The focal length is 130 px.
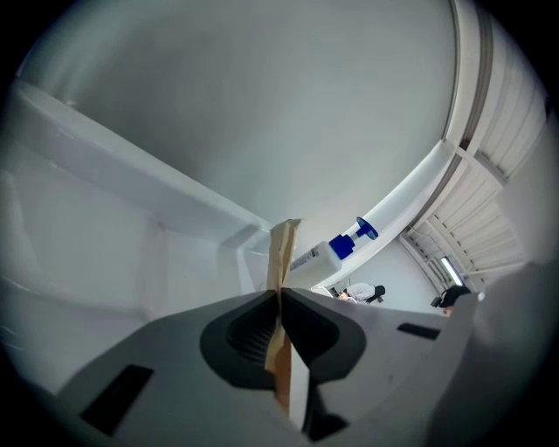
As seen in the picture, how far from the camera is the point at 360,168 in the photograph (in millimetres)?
481

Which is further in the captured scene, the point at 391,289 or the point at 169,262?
the point at 391,289

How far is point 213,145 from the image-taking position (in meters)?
0.214

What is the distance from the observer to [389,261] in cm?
282.8

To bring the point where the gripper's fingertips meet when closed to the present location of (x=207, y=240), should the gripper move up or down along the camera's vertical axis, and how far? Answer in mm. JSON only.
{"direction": "up", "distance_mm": 30}

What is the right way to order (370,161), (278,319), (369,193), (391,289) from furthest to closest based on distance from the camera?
(391,289) → (369,193) → (370,161) → (278,319)

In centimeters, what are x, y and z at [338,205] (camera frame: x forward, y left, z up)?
(62.2, -29.4, 9.2)

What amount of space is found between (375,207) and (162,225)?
4.111ft

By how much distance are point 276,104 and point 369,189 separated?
0.687m

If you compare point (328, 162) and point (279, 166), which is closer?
point (279, 166)

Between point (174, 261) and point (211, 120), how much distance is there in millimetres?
231

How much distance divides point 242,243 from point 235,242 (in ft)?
0.043

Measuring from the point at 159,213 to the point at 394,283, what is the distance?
13.998ft

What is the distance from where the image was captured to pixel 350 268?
177.2 centimetres

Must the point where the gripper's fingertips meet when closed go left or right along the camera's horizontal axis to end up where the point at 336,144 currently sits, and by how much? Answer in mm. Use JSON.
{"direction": "right", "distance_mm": 163}

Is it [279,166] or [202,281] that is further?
[279,166]

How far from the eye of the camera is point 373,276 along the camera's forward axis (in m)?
2.953

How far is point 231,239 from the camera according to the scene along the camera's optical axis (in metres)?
0.196

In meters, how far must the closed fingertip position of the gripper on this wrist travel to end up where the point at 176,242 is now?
0.132

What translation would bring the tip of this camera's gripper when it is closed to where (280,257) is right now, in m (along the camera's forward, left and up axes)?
(0.005, 0.007, 0.024)

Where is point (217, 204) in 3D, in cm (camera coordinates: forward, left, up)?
(16.5, 8.2, 2.6)

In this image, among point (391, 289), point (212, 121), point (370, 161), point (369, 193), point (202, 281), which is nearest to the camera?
point (202, 281)

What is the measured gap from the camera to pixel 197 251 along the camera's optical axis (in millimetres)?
149

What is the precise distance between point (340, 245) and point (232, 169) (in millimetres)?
258

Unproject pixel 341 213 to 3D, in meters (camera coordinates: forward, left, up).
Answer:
(0.703, -0.347, 0.059)

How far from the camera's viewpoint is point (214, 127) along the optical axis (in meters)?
0.191

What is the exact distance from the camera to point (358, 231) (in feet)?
0.502
